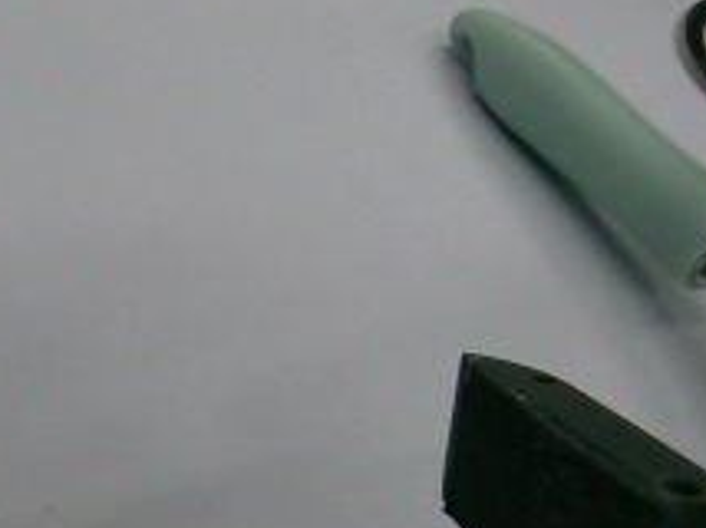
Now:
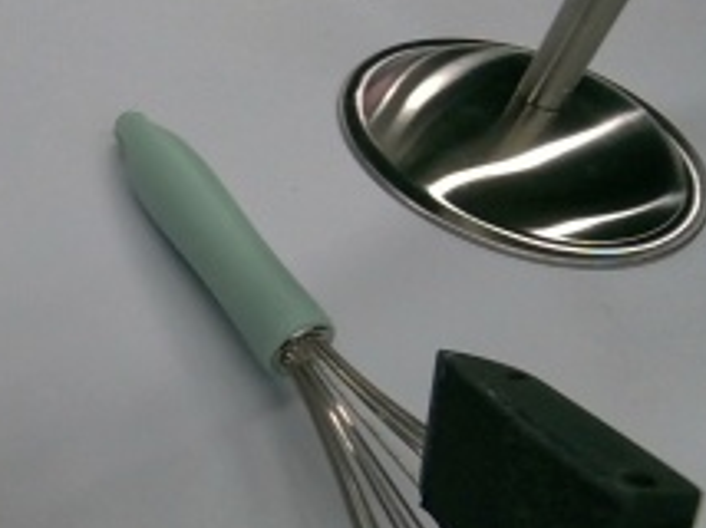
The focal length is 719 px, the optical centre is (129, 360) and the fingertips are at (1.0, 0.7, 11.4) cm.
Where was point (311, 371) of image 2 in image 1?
out of view
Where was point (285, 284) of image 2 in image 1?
[705, 185]
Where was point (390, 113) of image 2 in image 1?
out of view
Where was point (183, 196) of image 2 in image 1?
[554, 94]
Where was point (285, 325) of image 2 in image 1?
out of view
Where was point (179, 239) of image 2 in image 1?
[542, 143]
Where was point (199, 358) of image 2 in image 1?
[581, 266]
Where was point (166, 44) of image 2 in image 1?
out of view
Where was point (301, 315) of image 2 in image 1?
out of view
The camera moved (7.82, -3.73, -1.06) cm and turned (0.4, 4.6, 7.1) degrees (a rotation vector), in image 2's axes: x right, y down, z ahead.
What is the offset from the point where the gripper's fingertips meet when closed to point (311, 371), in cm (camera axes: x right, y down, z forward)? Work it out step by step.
Match in image 1: out of view, so can't triangulate
Depth ≈ 18.8 cm
Right of the camera = (x - centre x) * depth / focal length = (311 - 129) * 18.8 / 719 = 4.8 cm
Down from the camera = (y - centre y) * depth / focal length = (371 - 360) * 18.8 / 719 = 0.3 cm
From the fingertips = (right, down, depth) - fingertips = (4.8, 0.3, 18.8) - (1.0, 0.7, 11.4) = (3.8, -0.4, 7.4) cm
Between the fingers? no
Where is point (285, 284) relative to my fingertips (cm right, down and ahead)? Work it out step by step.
Match in image 1: (705, 185)
Lens distortion: small
With the camera's turn undone = (705, 185) rotated by (-0.4, -4.6, -7.1) degrees = (591, 138)
Disparity in x = 591 - 285 = 306 px
Pixels from centre = 591 - 129 = 462 px
Depth = (focal length * move right - pixels from centre * move ahead) / disparity = (719 * 7.82 - 462 * (-1.06)) / 306 = (5622.58 - (-489.72)) / 306 = 6112.3 / 306 = 20.0 cm
Right of the camera = (x - centre x) * depth / focal length = (285 - 129) * 20.0 / 719 = 4.3 cm
Down from the camera = (y - centre y) * depth / focal length = (284 - 360) * 20.0 / 719 = -2.1 cm
From the fingertips = (right, down, depth) - fingertips = (4.3, -2.1, 20.0) - (1.0, 0.7, 11.4) = (3.3, -2.8, 8.6) cm
Between the fingers? no
